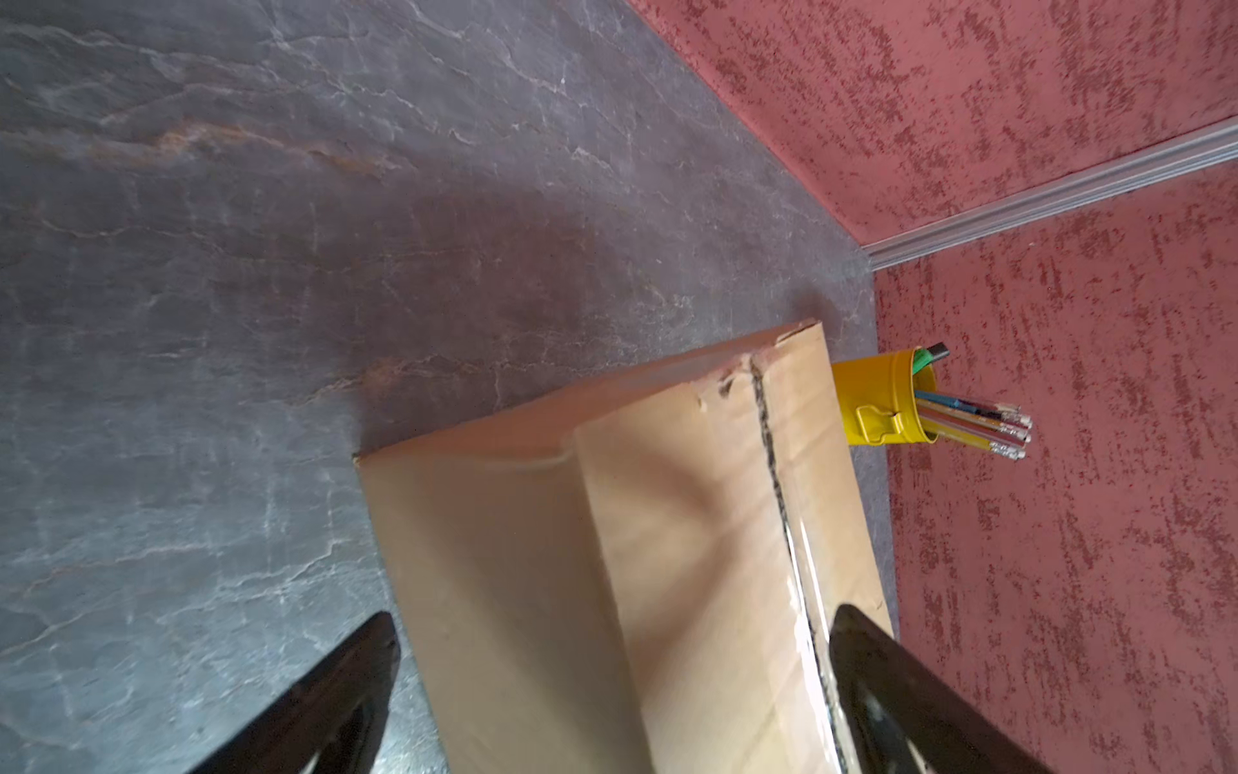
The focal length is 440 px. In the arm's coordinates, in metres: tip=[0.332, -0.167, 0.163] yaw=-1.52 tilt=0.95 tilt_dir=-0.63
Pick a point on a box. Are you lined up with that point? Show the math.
Box: pixel (625, 544)
Spot straight below the gripper: (610, 636)
Offset right in the image: about -0.005 m (measured in the arm's xy plane; from this camera angle, the point appears right of the landing spot)
Offset up in the image: about 0.019 m
Image right, in the arm's axes = (cos(yaw), sin(yaw)) = (cos(-1.52), sin(-1.52)) = (0.051, -0.999)
Image up, in the arm's axes = (-sin(yaw), cos(yaw)) = (0.999, 0.051)
Move = offset right * image right + offset up * image up = -0.005 * (0.051, -0.999) + 0.019 * (0.999, 0.051) = (0.019, 0.006) m
Target = tip + move = (0.332, -0.167) + (0.019, 0.006) = (0.351, -0.161) m
Distance to move = sqrt(0.019^2 + 0.006^2) = 0.01992 m
Lined up (within 0.02 m)? 0.01992 < 0.02, so yes
